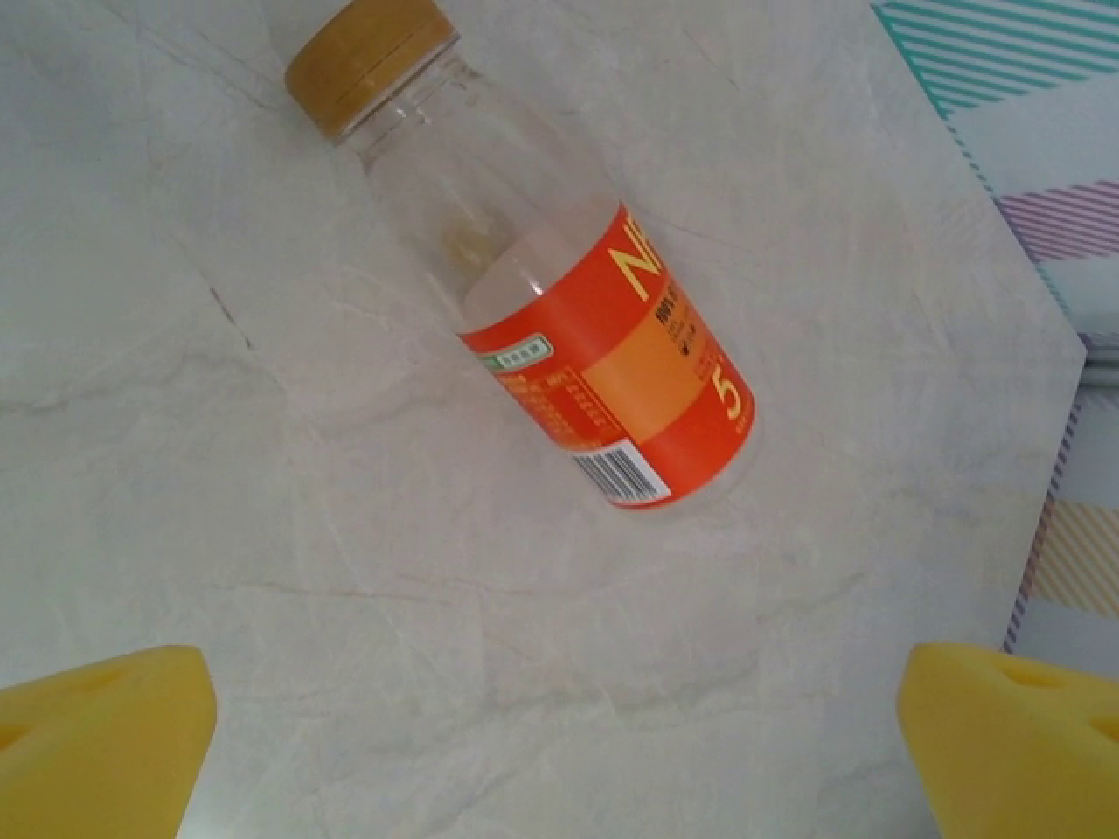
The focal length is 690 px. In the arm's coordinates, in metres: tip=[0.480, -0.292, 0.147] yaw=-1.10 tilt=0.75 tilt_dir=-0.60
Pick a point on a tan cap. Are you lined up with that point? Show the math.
Tan cap: pixel (368, 60)
Spot straight below the gripper: (271, 511)
Offset right in the image ≈ 0.012 m
Offset up in the image ≈ 0.107 m
Image right, in the arm's axes = (cos(yaw), sin(yaw)) = (cos(-1.10), sin(-1.10)) = (0.454, -0.891)
Image up, in the arm's axes = (-sin(yaw), cos(yaw)) = (0.891, 0.454)
Move = offset right · image right + offset up · image up = 0.012 · (0.454, -0.891) + 0.107 · (0.891, 0.454) = (0.101, 0.038) m
New position = tip + move = (0.480, -0.292) + (0.101, 0.038) = (0.581, -0.254) m
Length of the move = √(0.101² + 0.038²) = 0.108 m
Lined up (within 0.02 m)? 0.108 ≥ 0.02, so no
